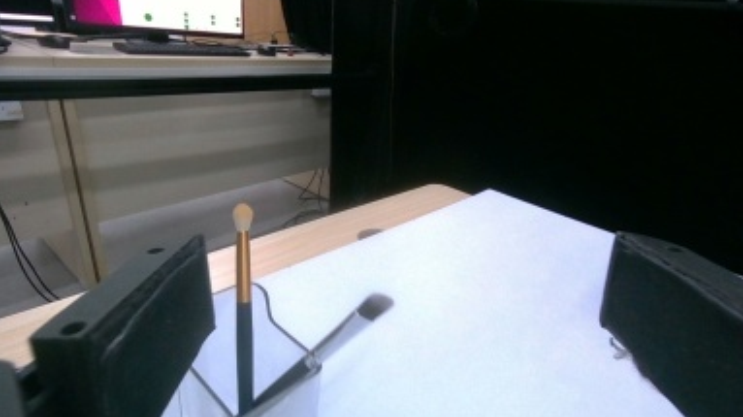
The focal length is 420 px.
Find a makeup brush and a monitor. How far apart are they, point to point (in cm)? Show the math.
Makeup brush: pixel (243, 212), depth ≈ 21.0 cm
Monitor: pixel (154, 14), depth ≈ 148.3 cm
Difference across the image ≈ 100.8 cm
Depth difference = 148.3 - 21.0 = 127.3 cm
Total distance = sqrt(difference across the image^2 + depth difference^2) = sqrt(100.8^2 + 127.3^2) = 162.4 cm
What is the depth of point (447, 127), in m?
1.553
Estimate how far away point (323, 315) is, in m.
0.356
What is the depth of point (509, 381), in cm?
31.0
